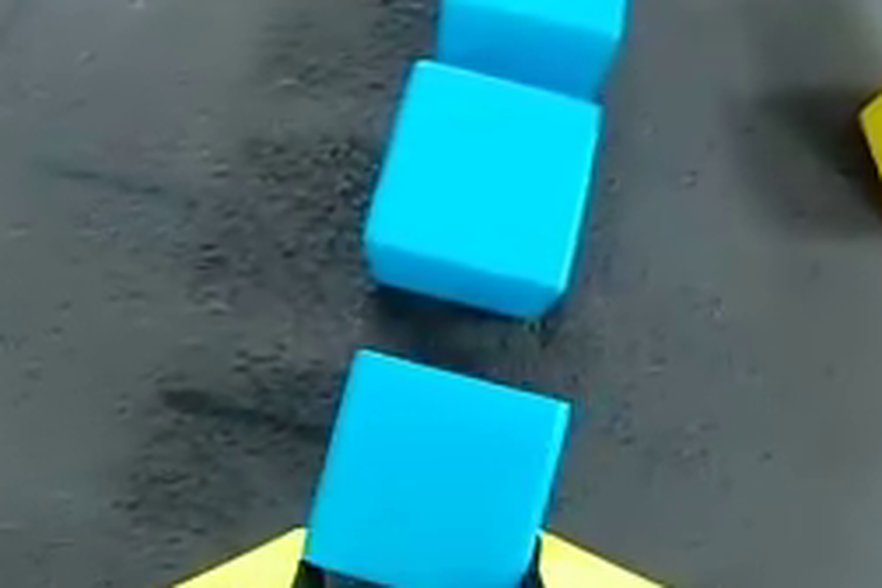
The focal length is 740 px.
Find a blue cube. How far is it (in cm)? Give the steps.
Location: (439, 470)
Edge pixels: (326, 455), (543, 512)
Size in the image = √((543 - 326)² + (512 - 455)²) = 224 px
Physical size ≈ 3.1 cm
Distance from the camera = focal length · physical size / size in the image = 740 · 3.1 / 224 = 10.2 cm
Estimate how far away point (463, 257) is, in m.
0.105
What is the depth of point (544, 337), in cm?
13.2
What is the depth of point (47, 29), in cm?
14.7
